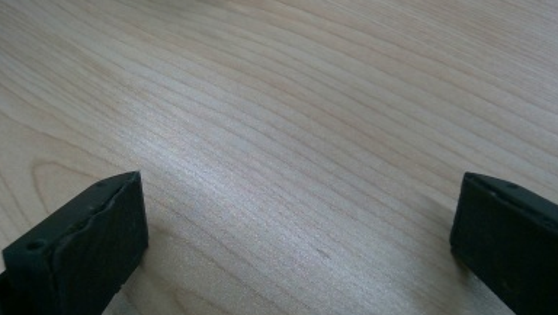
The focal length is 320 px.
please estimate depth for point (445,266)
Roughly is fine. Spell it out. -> nine centimetres
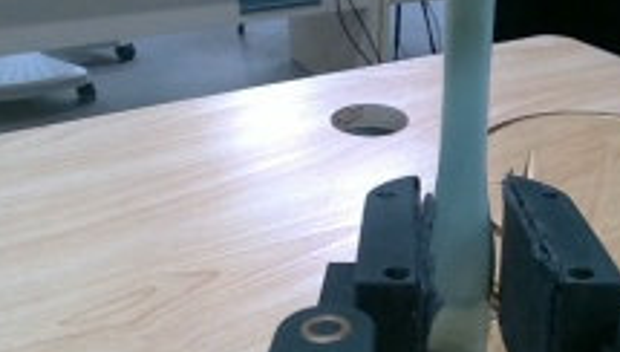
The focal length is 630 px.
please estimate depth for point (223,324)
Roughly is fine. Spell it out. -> twenty-five centimetres
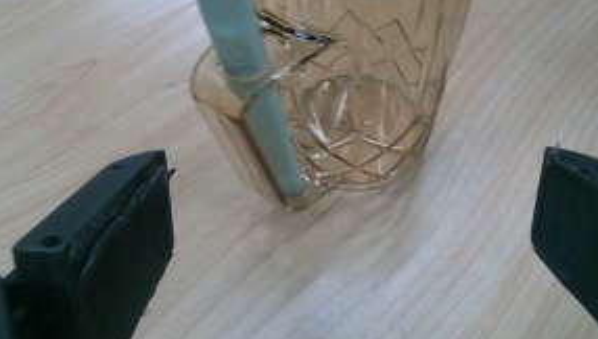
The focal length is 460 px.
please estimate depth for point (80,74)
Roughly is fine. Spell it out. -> twenty-five centimetres
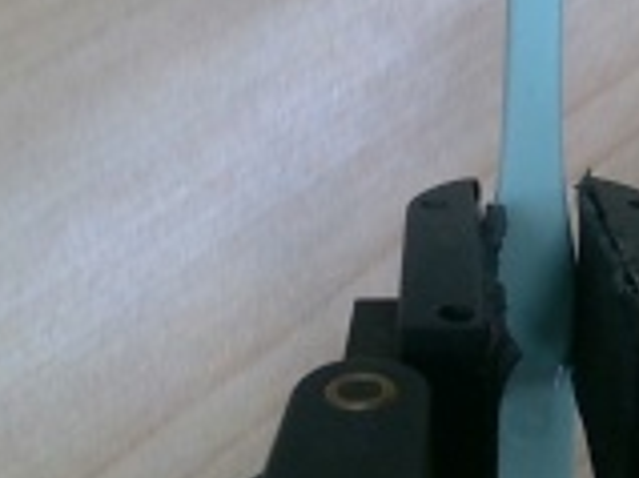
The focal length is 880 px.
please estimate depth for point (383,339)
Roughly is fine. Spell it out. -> nine centimetres
